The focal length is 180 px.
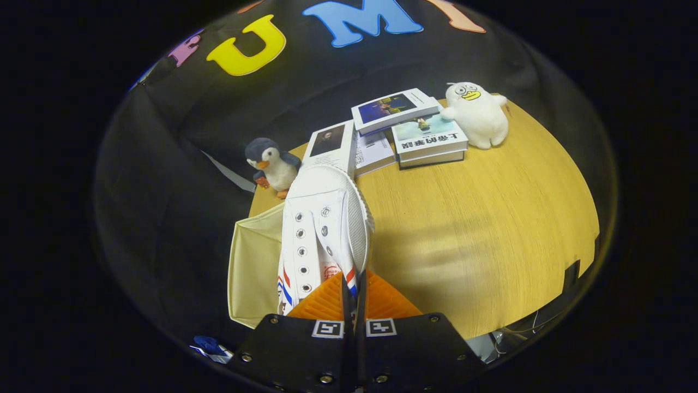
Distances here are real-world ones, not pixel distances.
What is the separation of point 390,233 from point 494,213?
0.233m

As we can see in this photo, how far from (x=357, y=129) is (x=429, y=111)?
20.4 cm

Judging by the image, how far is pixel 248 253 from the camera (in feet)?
1.110

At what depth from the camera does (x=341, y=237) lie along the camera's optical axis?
13.1 cm

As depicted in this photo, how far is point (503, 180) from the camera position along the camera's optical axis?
0.299m

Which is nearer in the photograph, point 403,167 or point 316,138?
point 403,167

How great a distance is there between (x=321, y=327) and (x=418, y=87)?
83.5 cm

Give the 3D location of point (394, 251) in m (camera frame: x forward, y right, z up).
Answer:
(0.352, 0.084, -0.113)

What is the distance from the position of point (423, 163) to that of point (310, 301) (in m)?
0.405

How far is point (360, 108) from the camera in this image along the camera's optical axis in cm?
49.6

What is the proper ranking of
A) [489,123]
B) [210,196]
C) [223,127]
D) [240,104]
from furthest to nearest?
1. [210,196]
2. [223,127]
3. [240,104]
4. [489,123]

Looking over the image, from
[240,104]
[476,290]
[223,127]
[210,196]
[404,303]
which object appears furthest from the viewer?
[210,196]

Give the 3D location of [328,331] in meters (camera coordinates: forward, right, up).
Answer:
(0.061, -0.012, -0.067)

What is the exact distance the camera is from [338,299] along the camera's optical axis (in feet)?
0.325

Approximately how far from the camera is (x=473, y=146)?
1.216 ft

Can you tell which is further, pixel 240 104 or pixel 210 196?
pixel 210 196

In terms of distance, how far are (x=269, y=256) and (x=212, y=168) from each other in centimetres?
86.2

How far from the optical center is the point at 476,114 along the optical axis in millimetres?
286

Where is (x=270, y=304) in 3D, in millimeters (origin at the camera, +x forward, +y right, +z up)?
(318, -194, -268)

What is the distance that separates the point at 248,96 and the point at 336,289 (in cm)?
85.3

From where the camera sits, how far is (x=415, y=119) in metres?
0.406

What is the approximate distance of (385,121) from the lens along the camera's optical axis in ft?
1.367

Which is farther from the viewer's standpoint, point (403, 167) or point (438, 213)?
point (403, 167)
